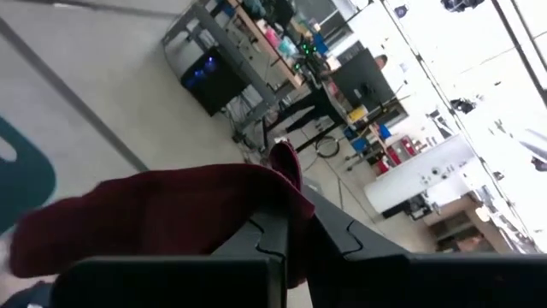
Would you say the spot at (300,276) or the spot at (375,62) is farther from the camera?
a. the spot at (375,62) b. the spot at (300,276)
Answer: a
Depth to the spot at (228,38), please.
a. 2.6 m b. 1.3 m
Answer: a
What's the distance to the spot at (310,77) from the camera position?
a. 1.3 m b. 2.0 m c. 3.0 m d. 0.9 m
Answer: c
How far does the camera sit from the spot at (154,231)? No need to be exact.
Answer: 0.1 m
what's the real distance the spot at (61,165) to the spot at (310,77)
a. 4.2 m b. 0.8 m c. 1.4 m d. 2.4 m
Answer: d
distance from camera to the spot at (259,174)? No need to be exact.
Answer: 0.1 m
